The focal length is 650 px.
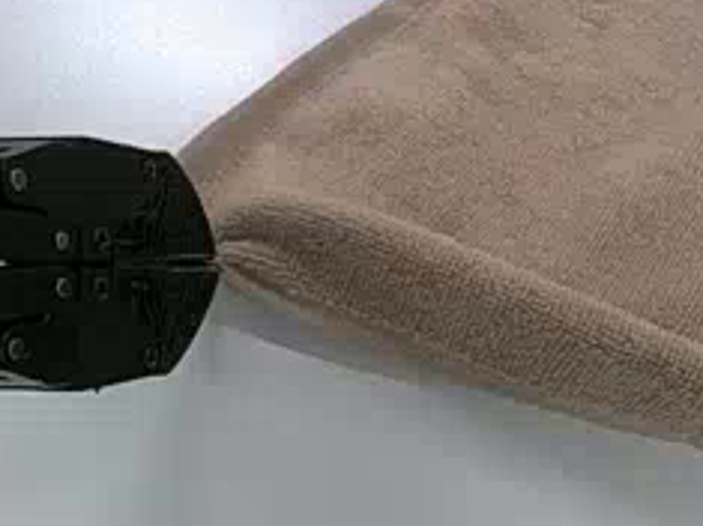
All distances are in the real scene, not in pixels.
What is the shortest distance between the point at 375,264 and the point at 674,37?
0.186 m

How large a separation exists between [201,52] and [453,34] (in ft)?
0.330

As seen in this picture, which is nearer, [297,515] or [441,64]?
[297,515]

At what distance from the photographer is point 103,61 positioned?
0.258m

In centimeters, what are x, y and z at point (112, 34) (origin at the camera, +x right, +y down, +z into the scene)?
(-9.2, -8.9, 26.4)

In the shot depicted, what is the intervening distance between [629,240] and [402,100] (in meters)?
0.100

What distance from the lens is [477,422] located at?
0.208m

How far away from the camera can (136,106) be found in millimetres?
249

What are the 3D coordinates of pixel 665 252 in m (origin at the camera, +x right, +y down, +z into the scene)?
(0.116, -0.004, 0.228)

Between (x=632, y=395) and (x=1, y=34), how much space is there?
0.262m

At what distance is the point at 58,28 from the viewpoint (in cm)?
26.3

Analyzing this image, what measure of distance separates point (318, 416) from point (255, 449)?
0.021 m

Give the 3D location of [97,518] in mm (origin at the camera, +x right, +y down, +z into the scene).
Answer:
(-71, 73, 193)

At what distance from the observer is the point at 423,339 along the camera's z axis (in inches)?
8.28

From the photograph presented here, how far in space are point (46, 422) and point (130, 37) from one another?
14.8cm

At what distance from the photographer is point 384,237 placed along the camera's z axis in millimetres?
199

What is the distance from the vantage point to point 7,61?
0.835ft

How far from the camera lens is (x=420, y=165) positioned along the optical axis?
236 millimetres

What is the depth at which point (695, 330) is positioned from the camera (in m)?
0.218

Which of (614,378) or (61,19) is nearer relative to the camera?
(614,378)
